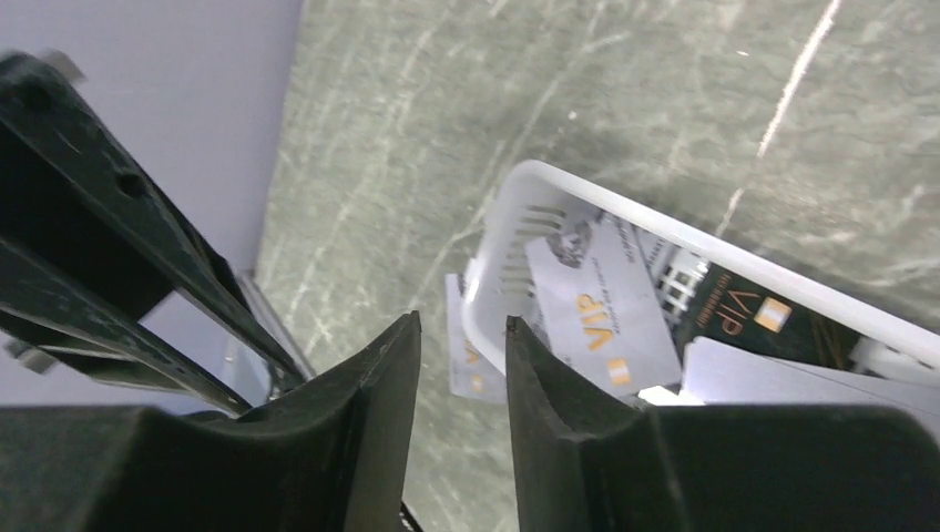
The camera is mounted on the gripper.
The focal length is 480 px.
how far is the grey-white card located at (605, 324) from the camera along each axis (x right, y down, z forward)? give three numbers in cm.
Answer:
[6.0, 2.9, 22.9]
